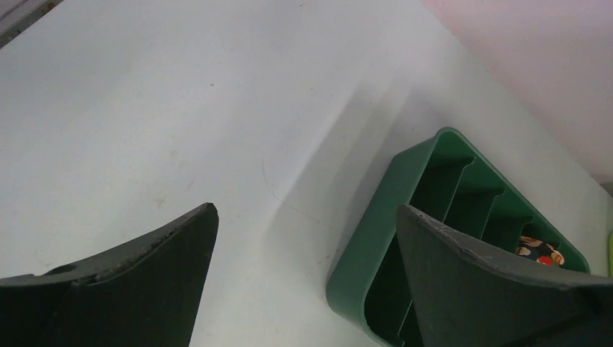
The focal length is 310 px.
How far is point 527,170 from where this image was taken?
0.531 meters

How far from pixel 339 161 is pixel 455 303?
0.943ft

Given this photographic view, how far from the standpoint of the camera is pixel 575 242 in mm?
552

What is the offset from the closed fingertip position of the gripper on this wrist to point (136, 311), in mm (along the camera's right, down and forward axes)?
(-43, 18, -69)

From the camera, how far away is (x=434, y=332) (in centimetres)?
10.5

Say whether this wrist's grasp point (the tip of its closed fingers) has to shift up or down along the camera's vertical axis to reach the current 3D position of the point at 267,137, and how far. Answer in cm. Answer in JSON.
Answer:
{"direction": "up", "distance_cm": 5.8}

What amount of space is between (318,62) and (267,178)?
16.4 cm

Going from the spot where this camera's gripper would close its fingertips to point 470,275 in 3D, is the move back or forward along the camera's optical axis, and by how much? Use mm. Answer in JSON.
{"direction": "back", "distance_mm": 68}

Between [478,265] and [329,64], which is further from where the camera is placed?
[329,64]

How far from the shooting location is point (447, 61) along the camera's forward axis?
49.4 centimetres

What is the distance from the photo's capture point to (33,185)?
24.6 centimetres

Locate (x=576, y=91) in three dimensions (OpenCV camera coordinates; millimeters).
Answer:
(442, -137, 507)

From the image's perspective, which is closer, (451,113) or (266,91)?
(266,91)

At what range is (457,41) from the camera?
0.514 m

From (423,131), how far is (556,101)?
0.949ft

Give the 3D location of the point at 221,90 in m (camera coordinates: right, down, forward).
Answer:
(-0.092, -0.089, 0.327)

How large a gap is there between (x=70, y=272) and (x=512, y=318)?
0.098m

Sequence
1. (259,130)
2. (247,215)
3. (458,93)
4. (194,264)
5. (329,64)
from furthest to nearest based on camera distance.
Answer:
(458,93) > (329,64) > (259,130) > (247,215) > (194,264)

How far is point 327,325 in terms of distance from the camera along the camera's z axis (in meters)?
0.328

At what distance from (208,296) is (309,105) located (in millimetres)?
232

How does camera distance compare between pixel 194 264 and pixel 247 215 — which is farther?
pixel 247 215

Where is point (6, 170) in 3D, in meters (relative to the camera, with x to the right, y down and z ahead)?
(-0.236, -0.003, 0.241)

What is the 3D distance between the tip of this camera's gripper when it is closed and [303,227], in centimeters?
19.3

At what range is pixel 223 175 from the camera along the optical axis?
312mm

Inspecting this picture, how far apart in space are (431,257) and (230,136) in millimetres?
258

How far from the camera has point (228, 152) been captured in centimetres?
31.8

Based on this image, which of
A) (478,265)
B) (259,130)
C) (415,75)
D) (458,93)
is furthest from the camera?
(458,93)
